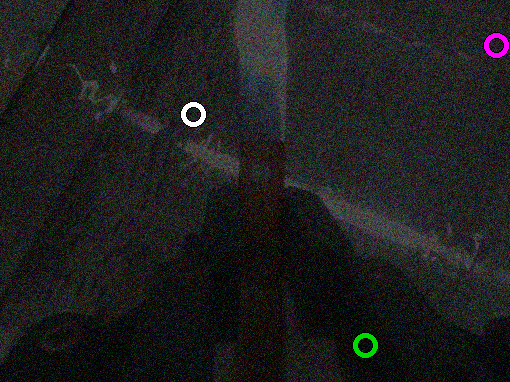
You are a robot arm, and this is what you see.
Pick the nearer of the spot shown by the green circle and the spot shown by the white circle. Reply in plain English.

Between the spot shown by the green circle and the spot shown by the white circle, the one that comes first in depth is the spot shown by the green circle.

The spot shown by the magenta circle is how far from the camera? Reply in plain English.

The distance from the camera to the spot shown by the magenta circle comes out to 18.7 cm.

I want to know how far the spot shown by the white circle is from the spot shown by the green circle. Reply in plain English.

Going straight from the spot shown by the white circle to the spot shown by the green circle covers 13.7 cm.

